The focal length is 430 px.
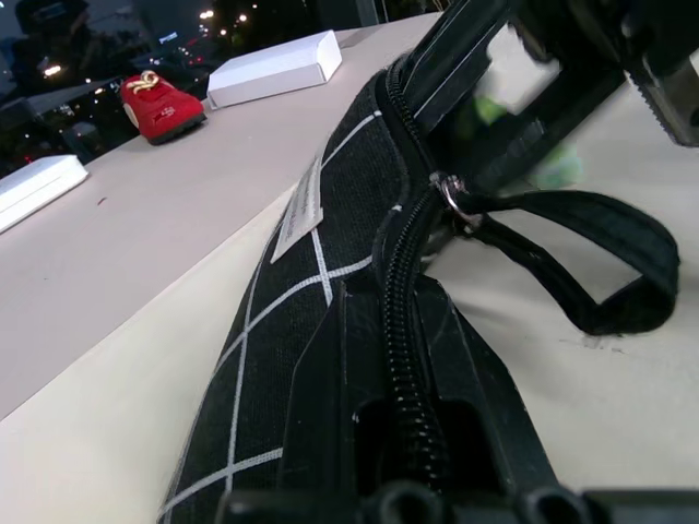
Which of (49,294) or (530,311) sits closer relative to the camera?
(530,311)

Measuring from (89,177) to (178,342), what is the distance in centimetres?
43.0

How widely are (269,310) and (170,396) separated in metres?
0.081

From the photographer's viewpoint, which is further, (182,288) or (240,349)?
(182,288)

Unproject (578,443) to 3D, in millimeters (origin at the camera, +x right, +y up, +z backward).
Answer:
(59, -47, -111)

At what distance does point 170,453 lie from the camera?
15.1cm

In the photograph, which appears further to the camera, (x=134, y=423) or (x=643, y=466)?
(x=134, y=423)

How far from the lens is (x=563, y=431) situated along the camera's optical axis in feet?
0.376

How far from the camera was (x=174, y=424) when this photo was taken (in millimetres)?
162

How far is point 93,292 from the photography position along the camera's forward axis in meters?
0.274

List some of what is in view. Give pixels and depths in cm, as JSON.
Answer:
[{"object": "grid pouch", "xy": [295, 329], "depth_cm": 11.2}]

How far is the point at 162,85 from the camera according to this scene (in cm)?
52.3

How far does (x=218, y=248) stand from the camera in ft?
0.868

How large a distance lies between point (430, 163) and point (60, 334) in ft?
0.789

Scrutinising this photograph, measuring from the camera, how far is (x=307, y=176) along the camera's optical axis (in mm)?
156

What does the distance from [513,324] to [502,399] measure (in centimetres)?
8.5

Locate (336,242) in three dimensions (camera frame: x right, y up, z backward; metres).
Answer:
(-0.004, 0.006, -0.118)

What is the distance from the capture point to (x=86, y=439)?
0.558 ft
